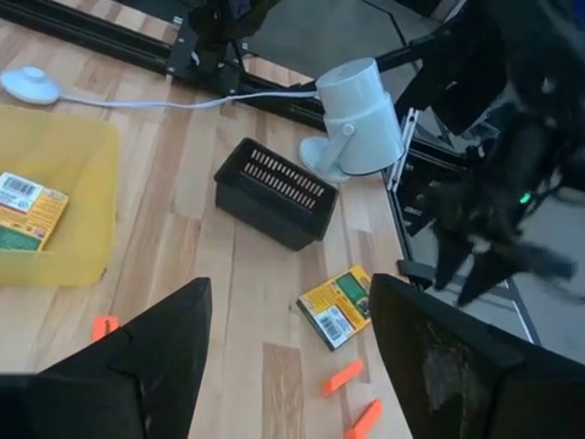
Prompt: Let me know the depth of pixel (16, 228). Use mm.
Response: 373 millimeters

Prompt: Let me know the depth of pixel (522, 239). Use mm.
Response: 392 millimeters

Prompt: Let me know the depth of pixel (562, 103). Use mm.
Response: 385 millimeters

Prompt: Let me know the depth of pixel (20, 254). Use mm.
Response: 316 millimeters

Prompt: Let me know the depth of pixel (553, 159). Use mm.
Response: 411 millimeters

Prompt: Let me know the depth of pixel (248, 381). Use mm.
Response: 396 millimeters

